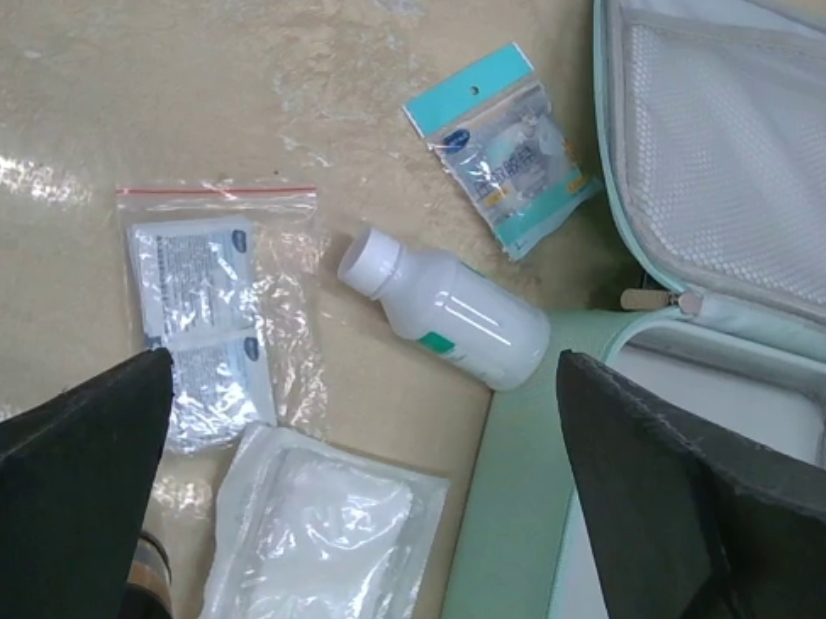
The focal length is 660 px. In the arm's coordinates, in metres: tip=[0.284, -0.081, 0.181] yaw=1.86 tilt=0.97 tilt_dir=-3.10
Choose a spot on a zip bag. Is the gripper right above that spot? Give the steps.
Zip bag: pixel (211, 324)
Going straight down, the gripper lands at: (256, 336)
Error right in the image ≈ -0.019 m
Error up in the image ≈ 0.006 m
Image right, in the arm's axes = (cos(yaw), sin(yaw)) = (cos(1.86), sin(1.86)) = (-0.285, 0.958)
Image up, in the arm's axes = (-sin(yaw), cos(yaw)) = (-0.958, -0.285)
Move = error right × image right + error up × image up = -0.019 × (-0.285, 0.958) + 0.006 × (-0.958, -0.285) = (0.000, -0.020) m
Target = tip + move = (0.284, -0.081) + (0.000, -0.020) = (0.284, -0.101) m
Distance to move = √(0.000² + (-0.020)²) = 0.02000 m
Lined up (within 0.02 m)? 0.02000 ≥ 0.02, so no
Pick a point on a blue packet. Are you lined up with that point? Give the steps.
Blue packet: pixel (504, 170)
Going straight down, the gripper lands at: (256, 336)
Error right in the image ≈ 0.124 m
Error up in the image ≈ 0.084 m
Image right, in the arm's axes = (cos(yaw), sin(yaw)) = (cos(1.86), sin(1.86)) = (-0.285, 0.958)
Image up, in the arm's axes = (-sin(yaw), cos(yaw)) = (-0.958, -0.285)
Move = error right × image right + error up × image up = 0.124 × (-0.285, 0.958) + 0.084 × (-0.958, -0.285) = (-0.116, 0.095) m
Target = tip + move = (0.284, -0.081) + (-0.116, 0.095) = (0.168, 0.014) m
Distance to move = √((-0.116)² + 0.095²) = 0.150 m
Lined up (within 0.02 m)? 0.150 ≥ 0.02, so no
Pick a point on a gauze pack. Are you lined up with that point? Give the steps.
Gauze pack: pixel (321, 536)
Going straight down, the gripper lands at: (256, 336)
Error right in the image ≈ 0.030 m
Error up in the image ≈ -0.089 m
Image right, in the arm's axes = (cos(yaw), sin(yaw)) = (cos(1.86), sin(1.86)) = (-0.285, 0.958)
Image up, in the arm's axes = (-sin(yaw), cos(yaw)) = (-0.958, -0.285)
Move = error right × image right + error up × image up = 0.030 × (-0.285, 0.958) + (-0.089) × (-0.958, -0.285) = (0.077, 0.054) m
Target = tip + move = (0.284, -0.081) + (0.077, 0.054) = (0.361, -0.027) m
Distance to move = √(0.077² + 0.054²) = 0.094 m
Lined up (within 0.02 m)? 0.094 ≥ 0.02, so no
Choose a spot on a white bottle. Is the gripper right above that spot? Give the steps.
White bottle: pixel (443, 307)
Going straight down, the gripper lands at: (256, 336)
Error right in the image ≈ 0.077 m
Error up in the image ≈ 0.014 m
Image right, in the arm's axes = (cos(yaw), sin(yaw)) = (cos(1.86), sin(1.86)) = (-0.285, 0.958)
Image up, in the arm's axes = (-sin(yaw), cos(yaw)) = (-0.958, -0.285)
Move = error right × image right + error up × image up = 0.077 × (-0.285, 0.958) + 0.014 × (-0.958, -0.285) = (-0.035, 0.070) m
Target = tip + move = (0.284, -0.081) + (-0.035, 0.070) = (0.249, -0.011) m
Distance to move = √((-0.035)² + 0.070²) = 0.078 m
Lined up (within 0.02 m)? 0.078 ≥ 0.02, so no
